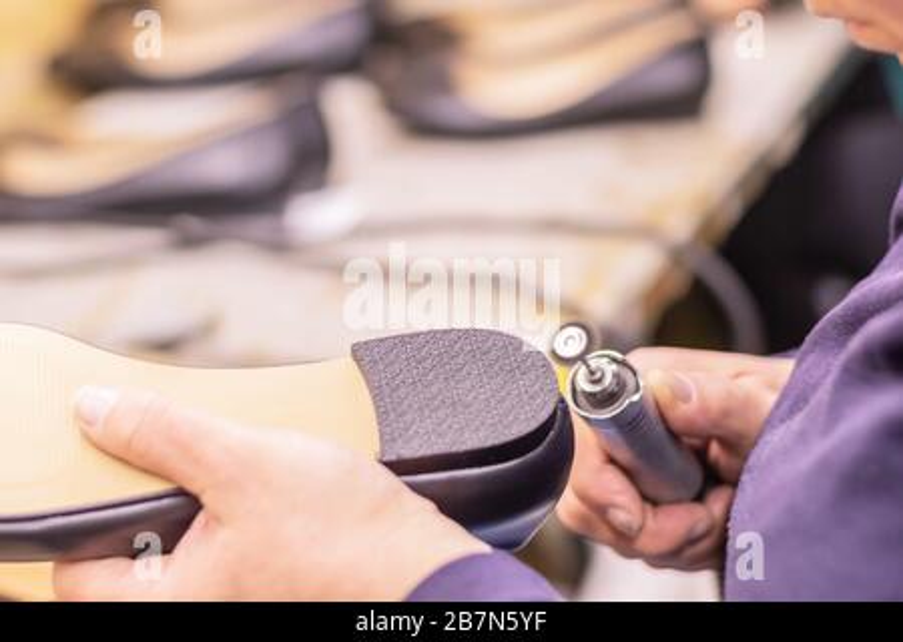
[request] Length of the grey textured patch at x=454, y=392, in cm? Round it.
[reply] About 6 cm
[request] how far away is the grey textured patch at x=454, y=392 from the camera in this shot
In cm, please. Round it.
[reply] About 70 cm
